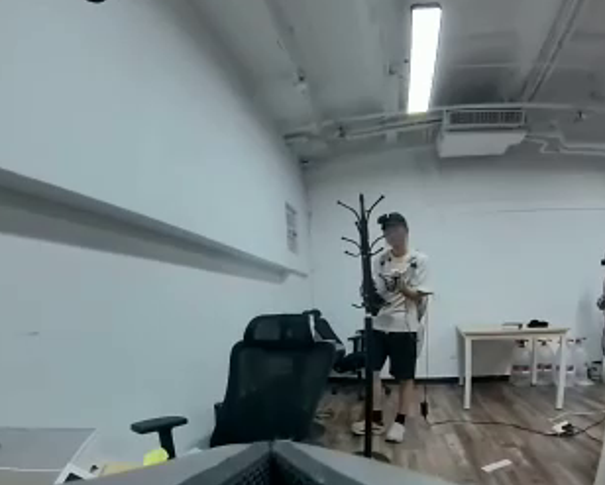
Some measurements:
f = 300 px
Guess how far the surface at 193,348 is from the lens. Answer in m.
1.65
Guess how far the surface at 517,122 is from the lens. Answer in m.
3.02
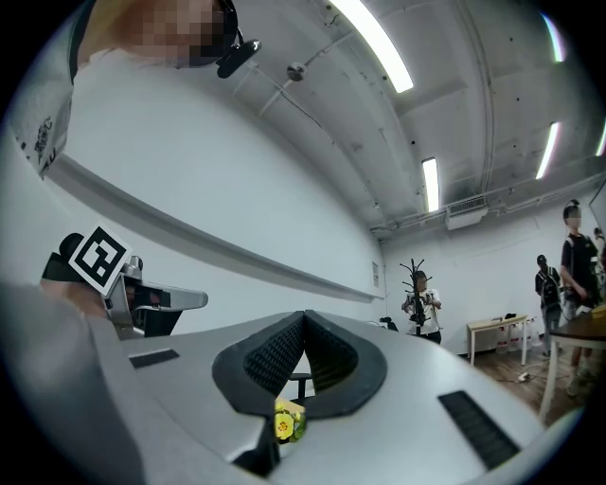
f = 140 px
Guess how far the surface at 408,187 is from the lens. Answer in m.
2.36
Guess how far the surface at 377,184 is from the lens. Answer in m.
2.46
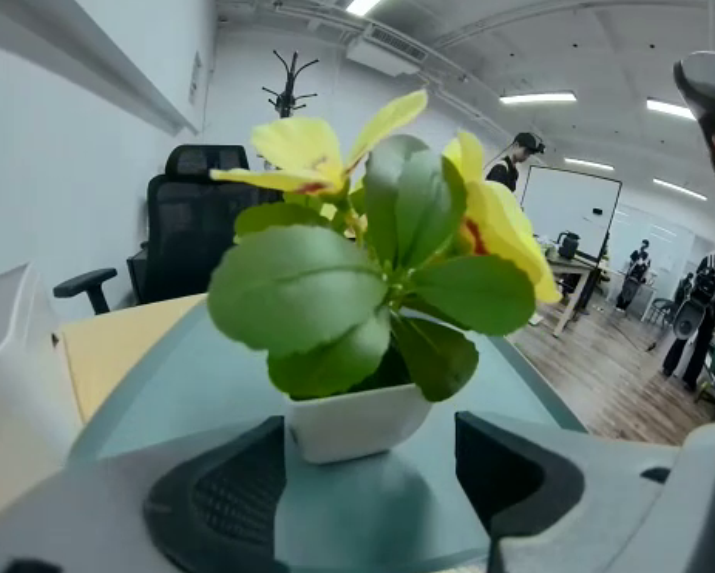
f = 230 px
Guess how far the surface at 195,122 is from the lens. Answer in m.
2.18
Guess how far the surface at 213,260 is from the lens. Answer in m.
0.88
